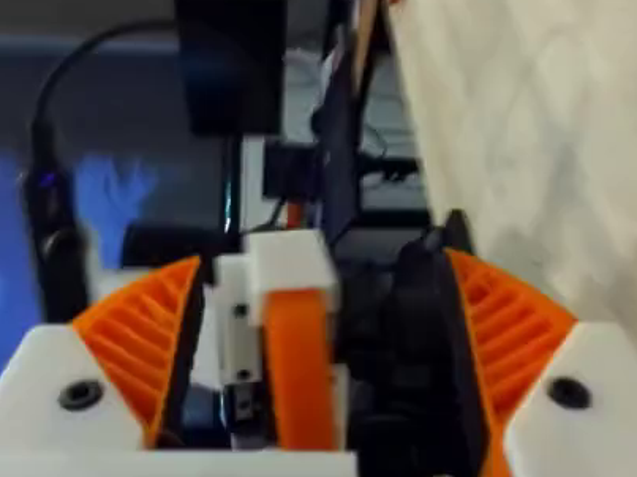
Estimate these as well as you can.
range to pixel column 217, row 109: 2.038 meters
depth at pixel column 260, row 371: 0.304 meters
closer to camera (pixel column 614, row 262 vs pixel column 177, row 100): pixel column 614, row 262
pixel column 577, row 147 depth: 0.330 meters
